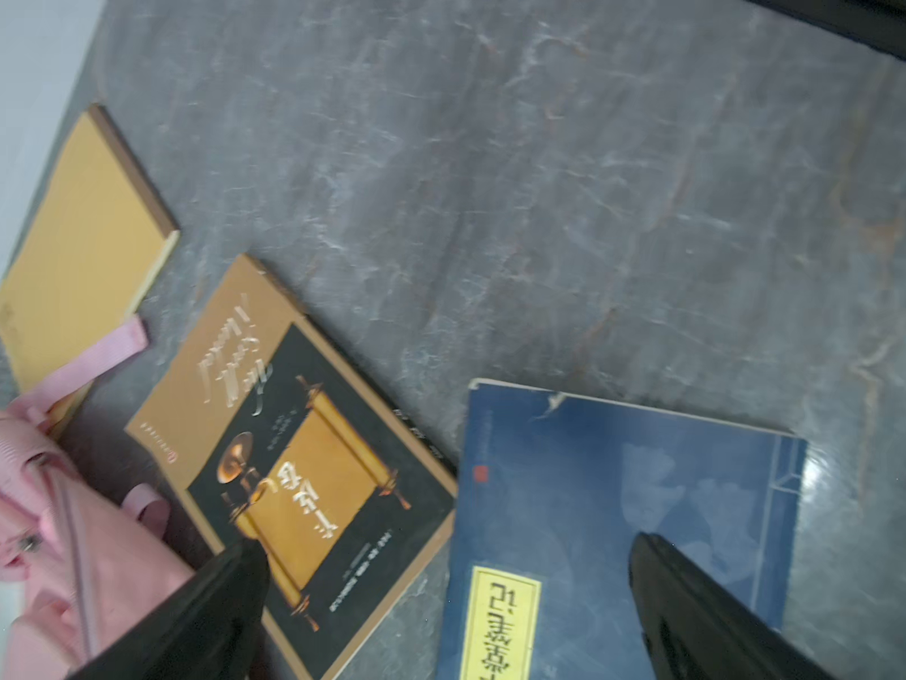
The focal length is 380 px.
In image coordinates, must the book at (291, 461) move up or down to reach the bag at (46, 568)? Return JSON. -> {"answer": "down"}
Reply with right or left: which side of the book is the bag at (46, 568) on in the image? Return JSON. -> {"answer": "left"}
